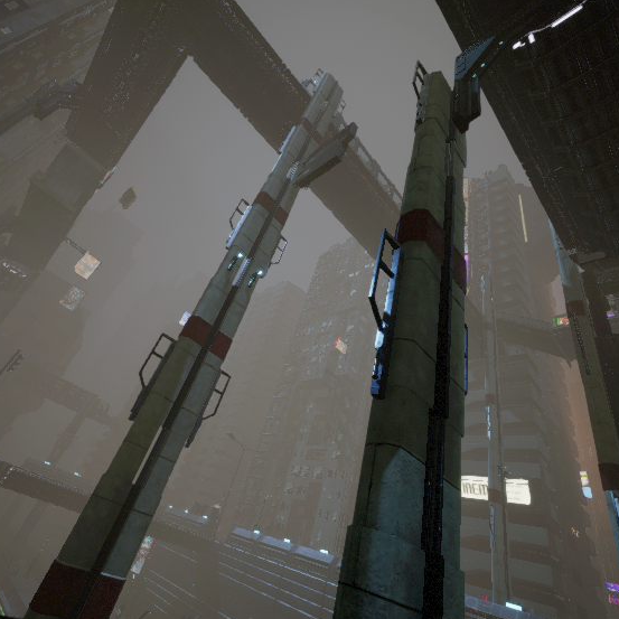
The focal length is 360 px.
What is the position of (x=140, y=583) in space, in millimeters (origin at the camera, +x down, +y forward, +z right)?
(39338, 51340, -24417)

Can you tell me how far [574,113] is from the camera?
1375 cm

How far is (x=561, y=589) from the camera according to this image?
3453 centimetres

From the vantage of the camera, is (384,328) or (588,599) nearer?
(384,328)

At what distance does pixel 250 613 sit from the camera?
38.1 meters

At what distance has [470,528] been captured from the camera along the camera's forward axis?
131ft

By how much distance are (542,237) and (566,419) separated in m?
28.4

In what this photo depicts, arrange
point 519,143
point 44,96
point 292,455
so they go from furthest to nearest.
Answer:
point 292,455, point 44,96, point 519,143

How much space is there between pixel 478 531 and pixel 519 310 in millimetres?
28283

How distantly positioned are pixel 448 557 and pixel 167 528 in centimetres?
4886

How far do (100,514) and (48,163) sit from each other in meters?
85.9

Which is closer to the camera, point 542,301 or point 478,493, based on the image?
point 478,493

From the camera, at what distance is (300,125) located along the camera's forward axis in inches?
975

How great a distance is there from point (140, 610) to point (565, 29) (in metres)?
70.7

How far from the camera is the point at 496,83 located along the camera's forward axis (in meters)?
14.9

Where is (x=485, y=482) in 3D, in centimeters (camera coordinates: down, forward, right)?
(1892, 4086, 1910)

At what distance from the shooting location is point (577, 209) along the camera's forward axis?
17.9 m

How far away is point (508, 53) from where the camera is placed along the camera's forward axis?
13.7m

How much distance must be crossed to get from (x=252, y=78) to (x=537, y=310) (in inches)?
2091

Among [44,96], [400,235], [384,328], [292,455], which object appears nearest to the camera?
[384,328]

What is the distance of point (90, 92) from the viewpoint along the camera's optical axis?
1264 inches

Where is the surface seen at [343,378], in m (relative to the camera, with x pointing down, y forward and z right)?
(12.96, 68.26, 6.13)

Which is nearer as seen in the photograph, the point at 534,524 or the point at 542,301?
the point at 534,524
